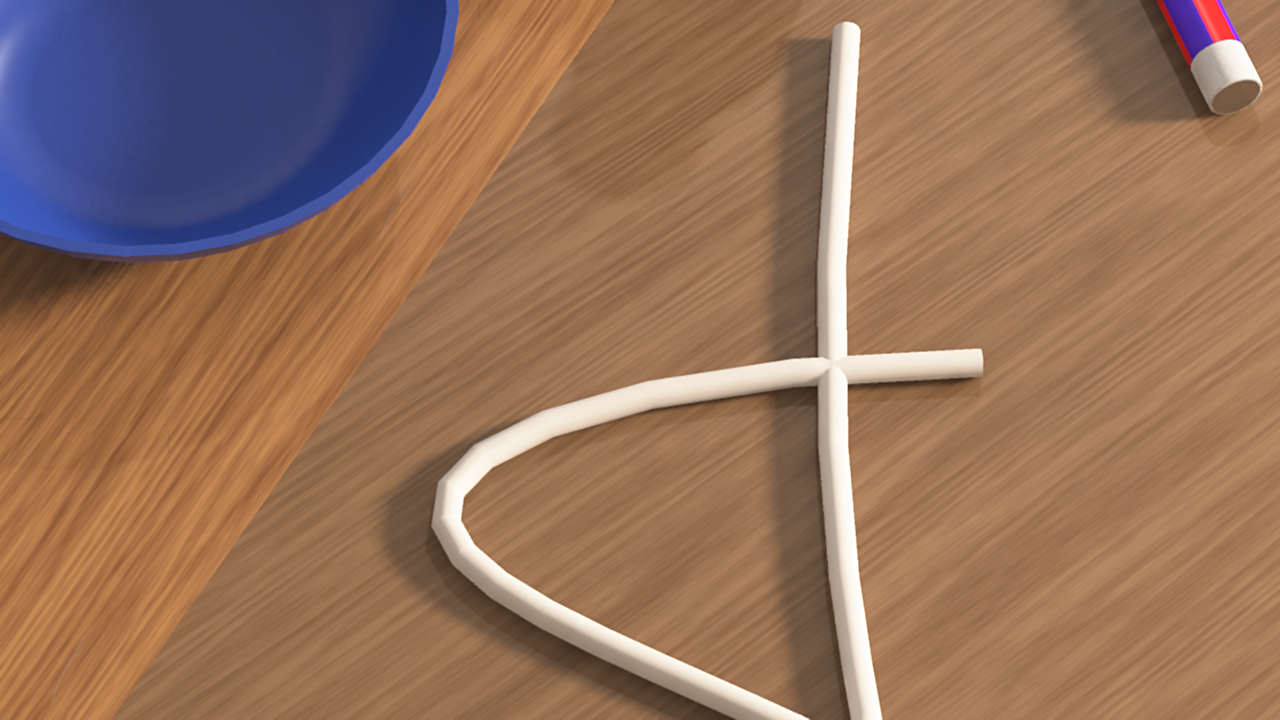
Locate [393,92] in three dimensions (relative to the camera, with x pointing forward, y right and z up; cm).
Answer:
(114.6, -6.1, 6.6)

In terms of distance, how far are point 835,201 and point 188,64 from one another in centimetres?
16.7

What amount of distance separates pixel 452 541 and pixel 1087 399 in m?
0.16

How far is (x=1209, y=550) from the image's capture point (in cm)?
110.1

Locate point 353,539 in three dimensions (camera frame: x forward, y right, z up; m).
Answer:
(1.098, -0.068, -0.042)

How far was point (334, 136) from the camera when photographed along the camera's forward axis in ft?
3.78

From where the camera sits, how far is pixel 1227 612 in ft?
3.58

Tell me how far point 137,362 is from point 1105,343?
0.771 ft

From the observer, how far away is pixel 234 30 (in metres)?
1.18

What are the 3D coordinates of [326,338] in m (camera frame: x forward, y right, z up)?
(1.130, -0.076, 0.005)

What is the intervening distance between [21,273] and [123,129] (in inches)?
1.86

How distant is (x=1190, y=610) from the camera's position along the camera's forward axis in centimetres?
109.2

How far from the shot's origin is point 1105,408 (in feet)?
3.69

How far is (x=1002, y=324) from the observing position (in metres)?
1.14

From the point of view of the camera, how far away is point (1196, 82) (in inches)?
46.45

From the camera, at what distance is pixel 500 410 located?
111.9 centimetres

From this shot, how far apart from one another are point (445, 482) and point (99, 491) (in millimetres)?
82
